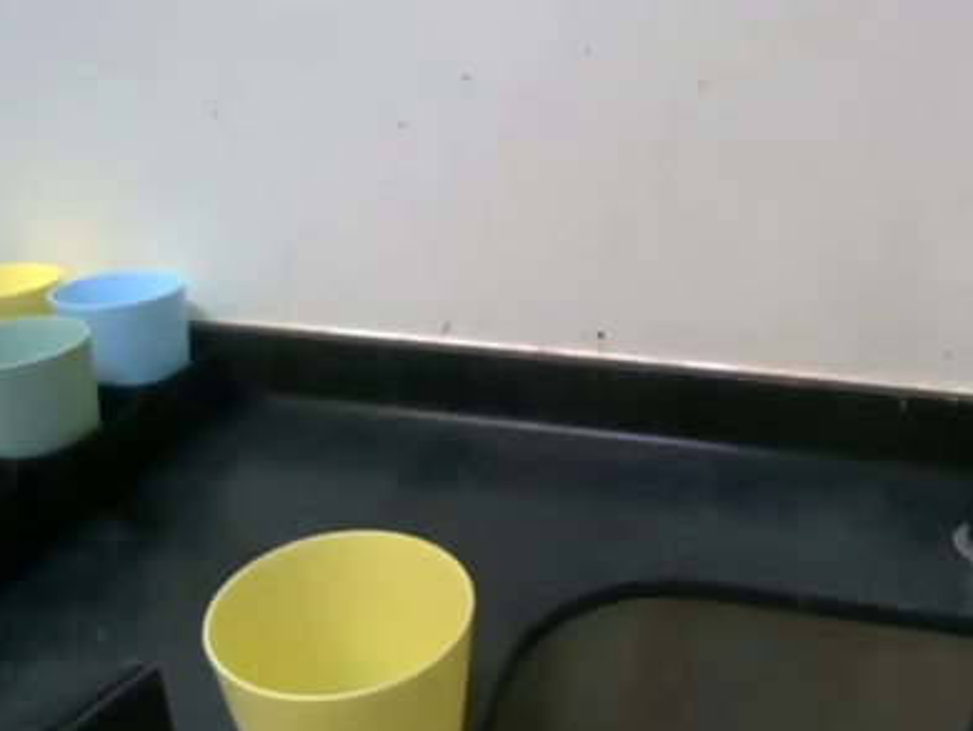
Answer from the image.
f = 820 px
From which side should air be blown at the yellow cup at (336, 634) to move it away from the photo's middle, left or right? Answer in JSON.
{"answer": "right"}
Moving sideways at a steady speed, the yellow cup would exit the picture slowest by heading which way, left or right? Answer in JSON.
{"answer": "right"}
